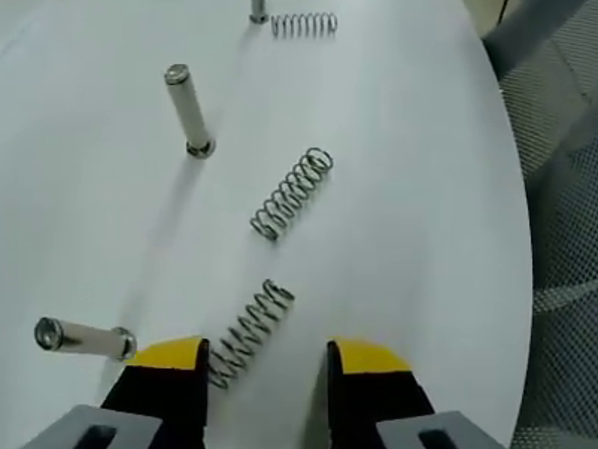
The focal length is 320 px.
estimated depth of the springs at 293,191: 16 centimeters
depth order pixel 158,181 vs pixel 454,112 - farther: pixel 454,112
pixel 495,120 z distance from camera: 20 centimeters
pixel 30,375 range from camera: 11 centimeters
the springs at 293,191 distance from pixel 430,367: 11 centimeters
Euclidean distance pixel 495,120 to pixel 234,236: 20 centimeters
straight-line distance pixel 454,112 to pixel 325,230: 13 centimeters
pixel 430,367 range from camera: 13 centimeters
